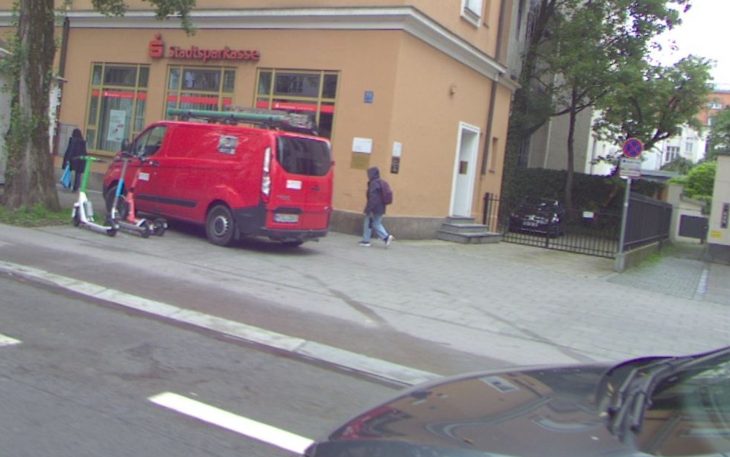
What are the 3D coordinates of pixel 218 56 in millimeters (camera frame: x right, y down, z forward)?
(-3674, -4151, 17930)

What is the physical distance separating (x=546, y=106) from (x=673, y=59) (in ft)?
18.0

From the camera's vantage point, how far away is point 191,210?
1236 cm

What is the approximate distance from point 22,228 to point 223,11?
8.80 meters

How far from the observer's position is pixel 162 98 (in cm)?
1885

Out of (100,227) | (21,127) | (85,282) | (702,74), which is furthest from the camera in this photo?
(702,74)

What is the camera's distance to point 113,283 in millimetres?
7817

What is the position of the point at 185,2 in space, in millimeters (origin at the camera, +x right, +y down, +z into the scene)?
(-3392, -4127, 13435)

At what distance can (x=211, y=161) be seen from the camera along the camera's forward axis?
39.6ft

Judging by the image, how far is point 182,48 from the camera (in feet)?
60.8

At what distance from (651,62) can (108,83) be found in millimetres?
26743

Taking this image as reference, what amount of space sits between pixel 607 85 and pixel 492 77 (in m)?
11.6

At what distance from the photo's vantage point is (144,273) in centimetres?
868

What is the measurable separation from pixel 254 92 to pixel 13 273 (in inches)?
416

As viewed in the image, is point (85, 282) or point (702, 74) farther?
point (702, 74)

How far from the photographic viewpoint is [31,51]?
12.1 m

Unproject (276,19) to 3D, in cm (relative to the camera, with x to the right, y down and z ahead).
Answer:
(-211, -484, 1732)

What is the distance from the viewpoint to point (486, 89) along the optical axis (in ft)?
71.1

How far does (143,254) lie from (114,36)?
1168 cm

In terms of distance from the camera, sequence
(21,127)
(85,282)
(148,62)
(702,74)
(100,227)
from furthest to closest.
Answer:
1. (702,74)
2. (148,62)
3. (21,127)
4. (100,227)
5. (85,282)

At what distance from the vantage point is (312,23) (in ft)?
55.5

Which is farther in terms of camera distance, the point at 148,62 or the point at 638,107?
the point at 638,107

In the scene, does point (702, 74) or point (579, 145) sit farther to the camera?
point (579, 145)
